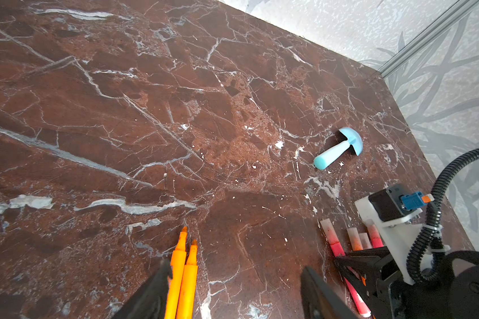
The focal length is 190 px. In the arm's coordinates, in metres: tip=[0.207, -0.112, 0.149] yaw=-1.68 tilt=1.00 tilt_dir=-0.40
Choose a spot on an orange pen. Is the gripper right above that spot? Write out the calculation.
Orange pen: pixel (191, 279)
Spot straight below the gripper: (182, 277)
Gap right in the picture ≈ 0.009 m
Gap up in the picture ≈ -0.002 m
Picture right, in the arm's axes = (cos(yaw), sin(yaw)) = (cos(-1.68), sin(-1.68)) = (-0.109, -0.994)
Picture up, in the arm's axes = (-sin(yaw), cos(yaw)) = (0.994, -0.109)
Move = gap right * picture right + gap up * picture up = 0.009 * (-0.109, -0.994) + (-0.002) * (0.994, -0.109) = (-0.003, -0.009) m
Target = tip + move = (0.207, -0.112) + (-0.003, -0.009) = (0.204, -0.121) m
Length of the move = sqrt((-0.003)^2 + (-0.009)^2) = 0.009 m
Lined up (within 0.02 m)? 0.009 < 0.02, so yes
